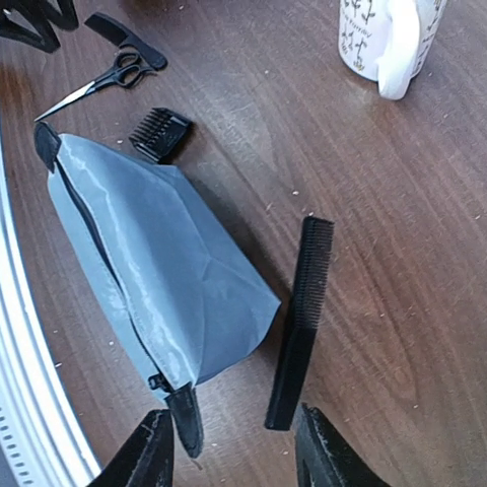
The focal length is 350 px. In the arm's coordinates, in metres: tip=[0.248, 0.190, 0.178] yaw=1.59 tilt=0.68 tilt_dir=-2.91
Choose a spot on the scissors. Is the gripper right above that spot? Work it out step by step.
Scissors: pixel (127, 71)
Spot straight below the gripper: (271, 364)
Error right in the image ~ -0.142 m
Error up in the image ~ 0.303 m
Image right, in the arm's axes = (cos(yaw), sin(yaw)) = (cos(1.59), sin(1.59)) = (-0.019, 1.000)
Image up, in the arm's axes = (-sin(yaw), cos(yaw)) = (-1.000, -0.019)
Move = error right * image right + error up * image up = -0.142 * (-0.019, 1.000) + 0.303 * (-1.000, -0.019) = (-0.300, -0.148) m
Goal = tip + move = (0.248, 0.190) + (-0.300, -0.148) = (-0.052, 0.042) m
Distance to move = sqrt((-0.300)**2 + (-0.148)**2) = 0.335 m
Lined up (within 0.02 m)? 0.335 >= 0.02, so no
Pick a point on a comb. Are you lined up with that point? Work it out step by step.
Comb: pixel (309, 284)
Spot straight below the gripper: (271, 364)
Error right in the image ~ 0.032 m
Error up in the image ~ 0.061 m
Image right, in the arm's axes = (cos(yaw), sin(yaw)) = (cos(1.59), sin(1.59)) = (-0.019, 1.000)
Image up, in the arm's axes = (-sin(yaw), cos(yaw)) = (-1.000, -0.019)
Move = error right * image right + error up * image up = 0.032 * (-0.019, 1.000) + 0.061 * (-1.000, -0.019) = (-0.062, 0.031) m
Goal = tip + move = (0.248, 0.190) + (-0.062, 0.031) = (0.186, 0.221) m
Distance to move = sqrt((-0.062)**2 + 0.031**2) = 0.069 m
Lined up (within 0.02 m)? 0.069 >= 0.02, so no
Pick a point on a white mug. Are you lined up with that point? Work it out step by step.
White mug: pixel (391, 38)
Spot straight below the gripper: (271, 364)
Error right in the image ~ 0.106 m
Error up in the image ~ 0.215 m
Image right, in the arm's axes = (cos(yaw), sin(yaw)) = (cos(1.59), sin(1.59)) = (-0.019, 1.000)
Image up, in the arm's axes = (-sin(yaw), cos(yaw)) = (-1.000, -0.019)
Move = error right * image right + error up * image up = 0.106 * (-0.019, 1.000) + 0.215 * (-1.000, -0.019) = (-0.217, 0.102) m
Goal = tip + move = (0.248, 0.190) + (-0.217, 0.102) = (0.031, 0.292) m
Distance to move = sqrt((-0.217)**2 + 0.102**2) = 0.240 m
Lined up (within 0.02 m)? 0.240 >= 0.02, so no
